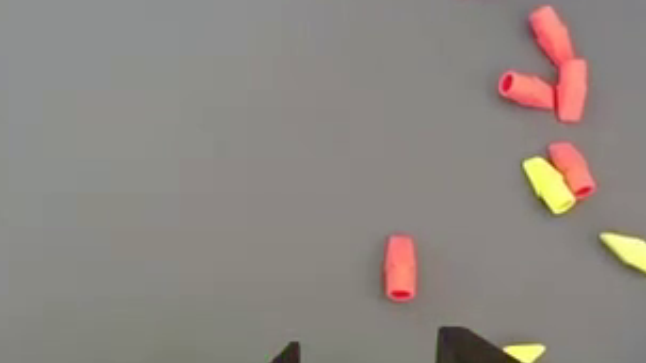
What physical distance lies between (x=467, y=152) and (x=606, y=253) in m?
0.070

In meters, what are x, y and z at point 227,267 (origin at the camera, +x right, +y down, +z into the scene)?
(-0.038, 0.034, 0.266)

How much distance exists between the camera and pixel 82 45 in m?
0.283

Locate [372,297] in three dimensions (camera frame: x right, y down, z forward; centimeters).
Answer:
(1.9, 4.6, 27.0)

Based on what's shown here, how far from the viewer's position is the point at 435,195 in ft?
0.937

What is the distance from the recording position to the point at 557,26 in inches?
12.00

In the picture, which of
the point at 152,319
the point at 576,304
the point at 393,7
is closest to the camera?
the point at 152,319

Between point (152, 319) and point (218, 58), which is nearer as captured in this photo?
point (152, 319)

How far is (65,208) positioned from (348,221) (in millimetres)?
111

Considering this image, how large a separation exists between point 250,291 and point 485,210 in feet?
0.333

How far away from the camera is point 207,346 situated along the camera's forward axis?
0.840ft

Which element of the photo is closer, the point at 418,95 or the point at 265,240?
the point at 265,240

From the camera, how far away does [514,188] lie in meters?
0.291

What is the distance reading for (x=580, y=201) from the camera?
29.4 cm

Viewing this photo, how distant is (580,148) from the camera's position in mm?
300

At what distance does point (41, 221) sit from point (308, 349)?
11.4 centimetres

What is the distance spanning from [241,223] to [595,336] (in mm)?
149

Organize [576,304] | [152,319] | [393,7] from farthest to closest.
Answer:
1. [393,7]
2. [576,304]
3. [152,319]

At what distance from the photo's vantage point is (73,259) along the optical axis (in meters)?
0.258

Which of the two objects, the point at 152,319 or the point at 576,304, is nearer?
the point at 152,319

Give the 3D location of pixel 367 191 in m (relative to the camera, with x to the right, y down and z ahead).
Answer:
(0.018, 0.004, 0.282)

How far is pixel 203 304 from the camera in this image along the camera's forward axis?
10.25 inches

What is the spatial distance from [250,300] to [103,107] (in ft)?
0.319
